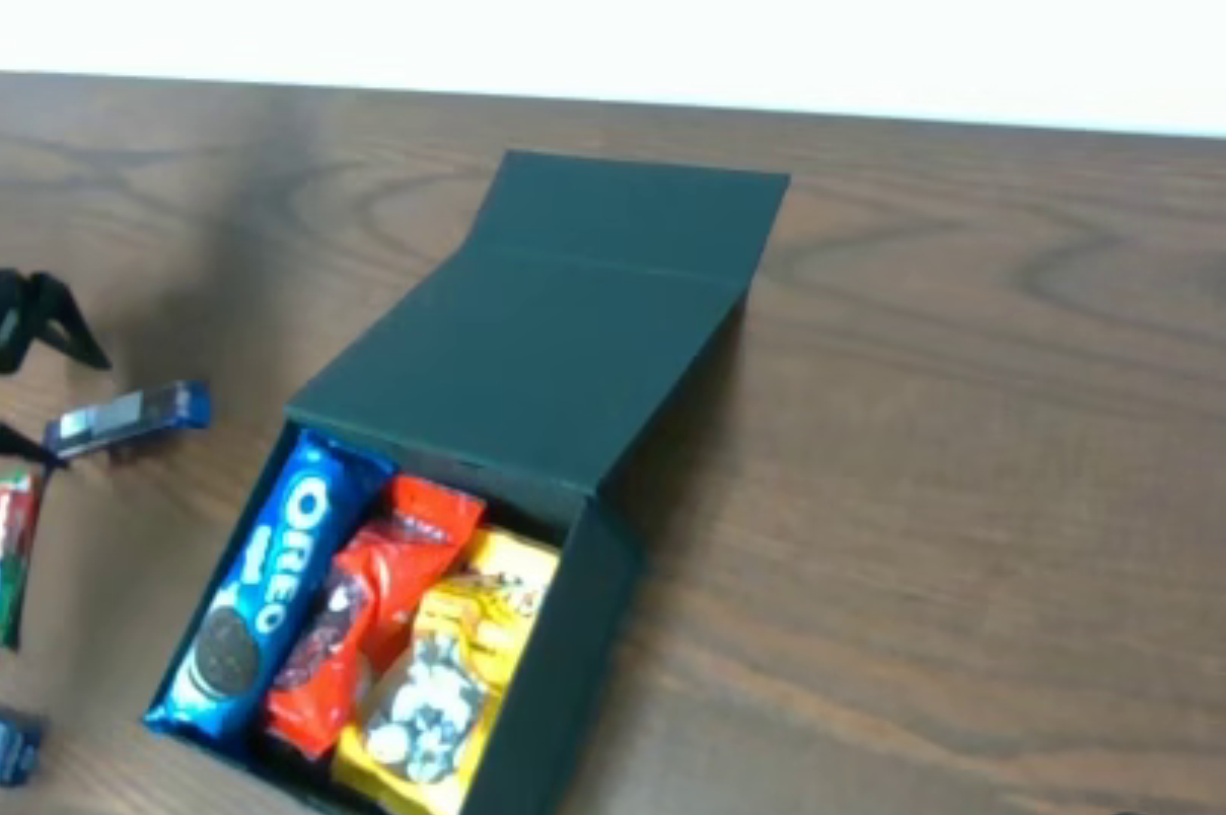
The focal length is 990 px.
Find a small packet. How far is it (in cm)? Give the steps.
Position in the image: (333, 475)
Edge pixels: (194, 731), (346, 451)
Apparent size = sqrt((346 - 194)**2 + (731 - 451)**2) = 319 px
True size ~ 16.5 cm
Distance from the camera = focal length * true size / apparent size = 990 * 16.5 / 319 = 51.2 cm
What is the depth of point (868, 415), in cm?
50.9
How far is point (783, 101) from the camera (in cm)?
60.4
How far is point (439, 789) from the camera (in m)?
0.47
